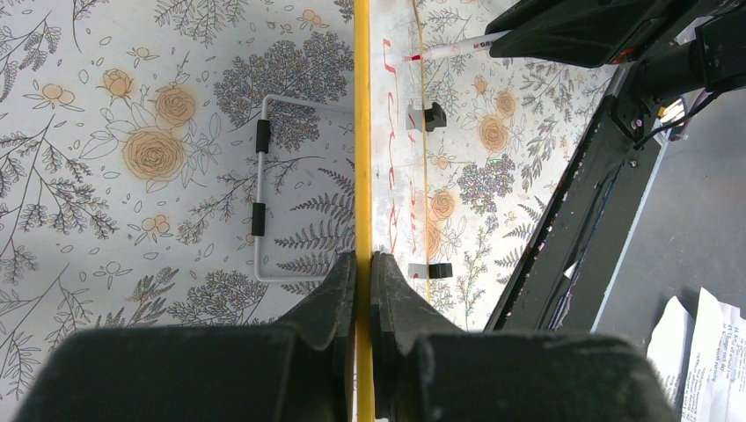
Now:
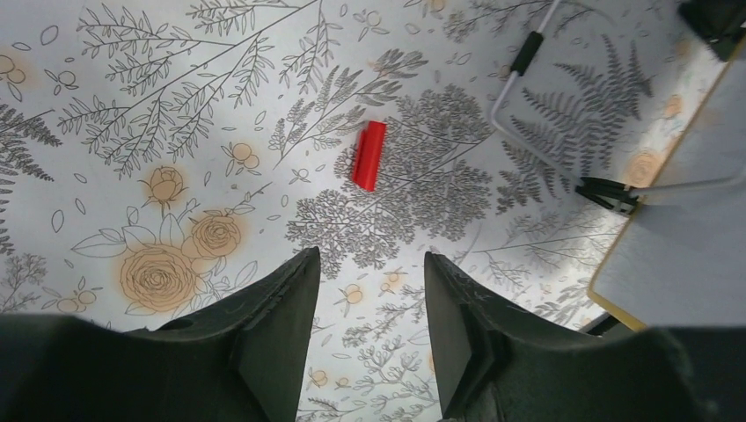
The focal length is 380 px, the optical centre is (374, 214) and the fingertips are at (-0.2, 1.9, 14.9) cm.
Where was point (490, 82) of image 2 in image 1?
[242, 251]
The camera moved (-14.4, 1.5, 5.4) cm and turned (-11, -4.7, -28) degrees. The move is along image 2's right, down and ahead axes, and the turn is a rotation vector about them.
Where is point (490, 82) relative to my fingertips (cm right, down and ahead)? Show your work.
In image 1: (242, 251)
Lens distortion: small
With the camera's turn undone = (242, 251) rotated by (11, 4.7, 28) degrees = (289, 122)
Shift in x = 289 − 490 = -201 px
Pixels from centre = 289 − 374 = -85 px
Depth = (focal length × move right − pixels from centre × move ahead) / shift = (380 × (-14.4) − (-85) × 5.4) / (-201) = (-5472 − (-459)) / (-201) = -5013 / (-201) = 24.9 cm
Right of the camera ≈ 7.6 cm
Down from the camera ≈ -8.8 cm
From the fingertips = (right, down, depth) − fingertips = (7.6, -8.8, 24.9) − (-0.2, 1.9, 14.9) = (7.8, -10.7, 10.0) cm
Between the fingers? no
